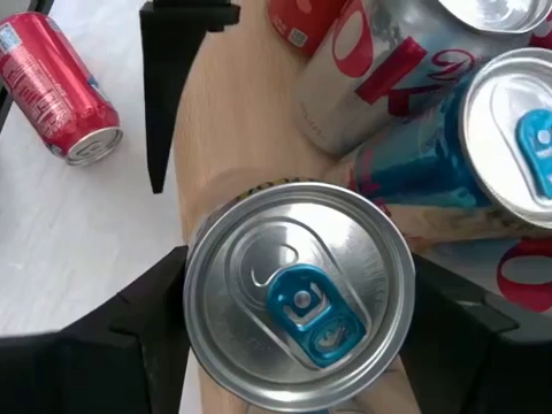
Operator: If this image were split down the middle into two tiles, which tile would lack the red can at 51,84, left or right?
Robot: right
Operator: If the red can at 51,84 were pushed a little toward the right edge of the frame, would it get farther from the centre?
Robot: no
